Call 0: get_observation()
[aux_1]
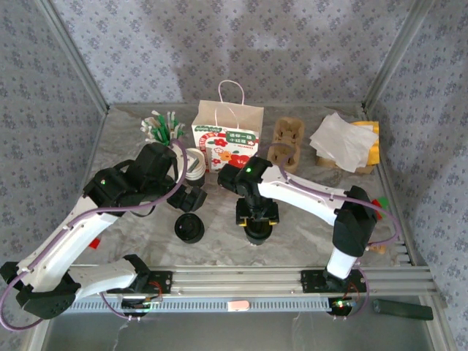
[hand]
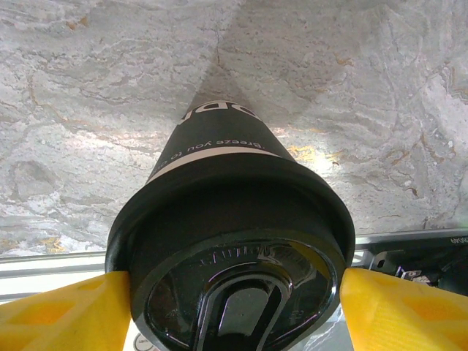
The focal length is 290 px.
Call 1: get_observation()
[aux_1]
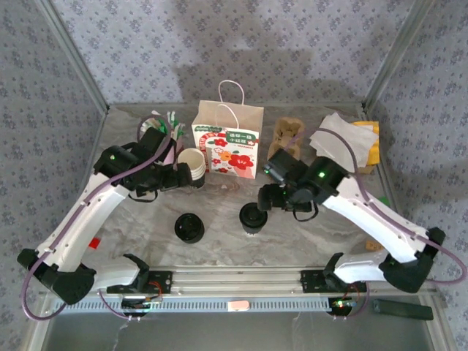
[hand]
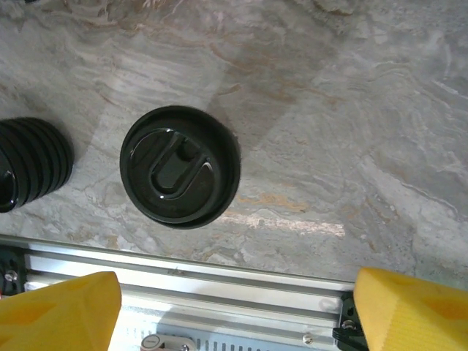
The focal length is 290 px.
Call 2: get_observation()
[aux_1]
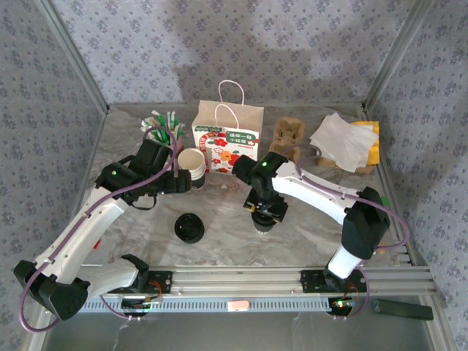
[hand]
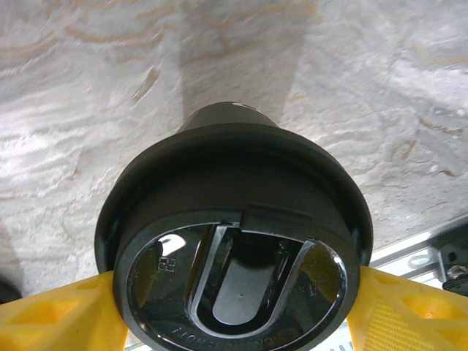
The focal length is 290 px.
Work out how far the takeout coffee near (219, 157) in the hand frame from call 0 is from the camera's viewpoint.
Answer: I'd estimate 3.3 in.
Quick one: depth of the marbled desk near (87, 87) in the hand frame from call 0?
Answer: Looks like 6.7 in.
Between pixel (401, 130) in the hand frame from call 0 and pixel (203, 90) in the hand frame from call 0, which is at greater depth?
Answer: Pixel (401, 130) in the hand frame from call 0 is the farther one.
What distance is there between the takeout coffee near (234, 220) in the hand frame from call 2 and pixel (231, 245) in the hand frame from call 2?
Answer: Around 0.5 in.
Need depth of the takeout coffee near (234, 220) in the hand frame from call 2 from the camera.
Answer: It's about 2.8 in away.
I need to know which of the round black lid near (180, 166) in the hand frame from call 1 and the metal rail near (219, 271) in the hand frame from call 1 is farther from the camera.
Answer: The metal rail lies farther out.
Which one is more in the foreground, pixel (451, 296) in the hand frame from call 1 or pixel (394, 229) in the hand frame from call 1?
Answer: pixel (451, 296) in the hand frame from call 1
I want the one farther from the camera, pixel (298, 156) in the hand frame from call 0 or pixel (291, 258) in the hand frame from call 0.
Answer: Pixel (298, 156) in the hand frame from call 0, it's more distant.
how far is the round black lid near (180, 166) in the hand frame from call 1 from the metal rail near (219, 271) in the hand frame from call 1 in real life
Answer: Best guess: 7.6 in.
